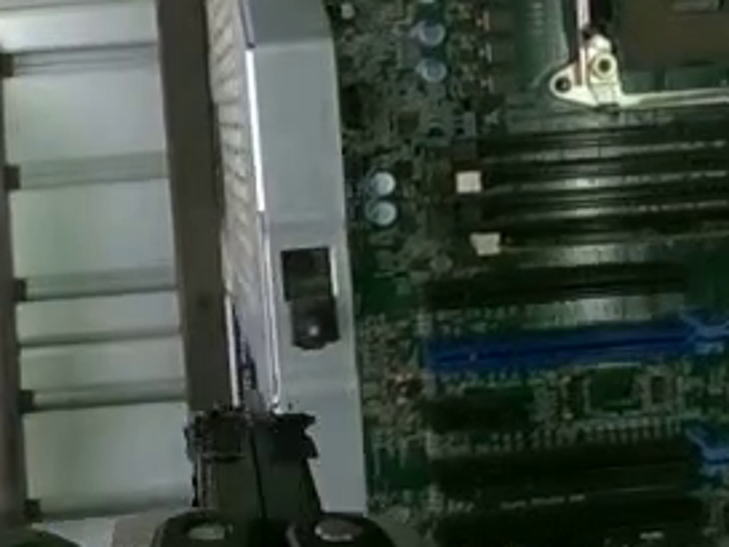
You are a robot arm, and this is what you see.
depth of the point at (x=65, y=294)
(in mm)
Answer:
about 364 millimeters
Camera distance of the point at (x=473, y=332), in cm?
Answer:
about 37.2 centimeters
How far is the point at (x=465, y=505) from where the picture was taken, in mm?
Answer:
about 382 millimeters
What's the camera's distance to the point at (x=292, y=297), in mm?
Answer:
about 207 millimeters
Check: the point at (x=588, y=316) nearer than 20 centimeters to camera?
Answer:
no
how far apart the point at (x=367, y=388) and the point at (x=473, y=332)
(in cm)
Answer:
about 4.1 centimeters
